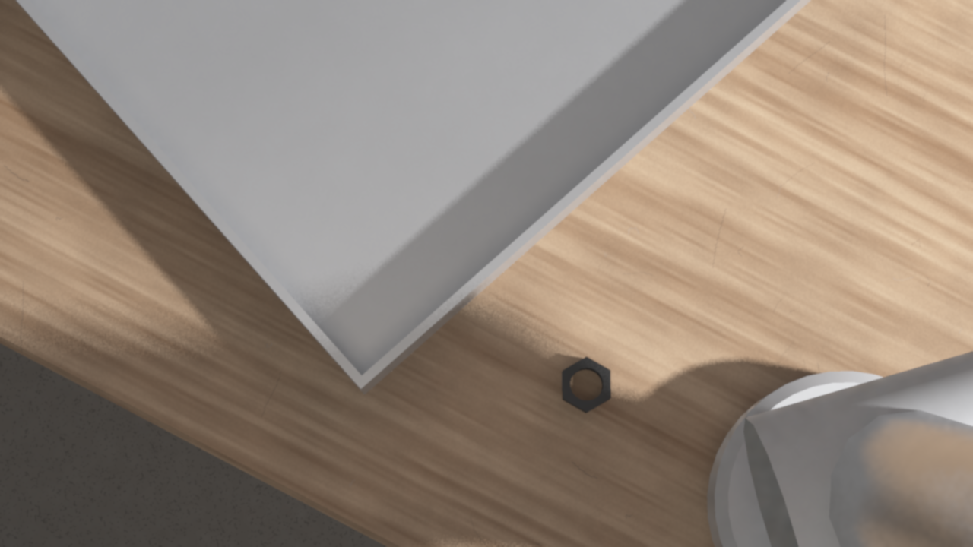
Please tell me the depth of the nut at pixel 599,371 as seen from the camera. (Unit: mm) 856 mm
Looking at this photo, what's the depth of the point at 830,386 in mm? 830 mm
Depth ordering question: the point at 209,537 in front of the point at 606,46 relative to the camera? Nope
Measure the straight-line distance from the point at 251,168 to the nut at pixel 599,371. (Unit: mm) 136 mm
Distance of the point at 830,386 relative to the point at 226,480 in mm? 702 mm
